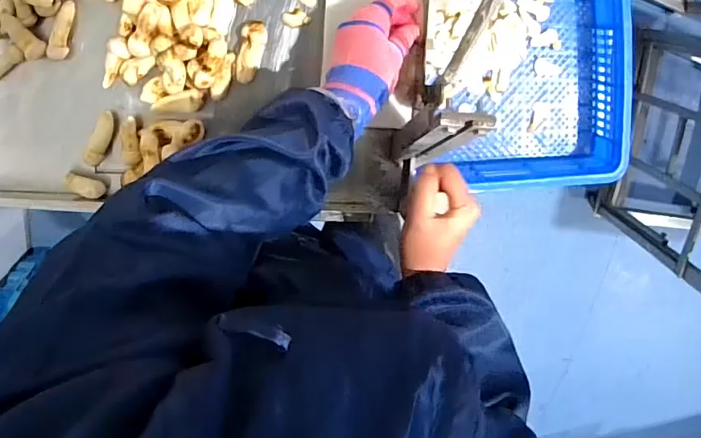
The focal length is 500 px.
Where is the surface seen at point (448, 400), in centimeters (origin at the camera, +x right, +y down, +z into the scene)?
(5.2, 9.6, 24.5)

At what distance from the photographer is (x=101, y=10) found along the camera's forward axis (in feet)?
1.470

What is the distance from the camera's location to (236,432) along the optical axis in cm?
17.6

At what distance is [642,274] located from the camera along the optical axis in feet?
5.297

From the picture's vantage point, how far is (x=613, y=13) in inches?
26.29

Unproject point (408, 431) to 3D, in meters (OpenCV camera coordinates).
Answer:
(0.028, 0.098, 0.213)

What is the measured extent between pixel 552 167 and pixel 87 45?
69.5 cm

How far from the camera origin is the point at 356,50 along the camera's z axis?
1.364 feet

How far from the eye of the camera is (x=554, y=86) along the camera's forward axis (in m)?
0.763

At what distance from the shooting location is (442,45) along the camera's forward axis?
28.01 inches

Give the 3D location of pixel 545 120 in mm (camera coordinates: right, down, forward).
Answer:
(332, -162, 782)

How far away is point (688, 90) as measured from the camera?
1.347 m

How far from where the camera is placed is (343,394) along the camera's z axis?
215 millimetres
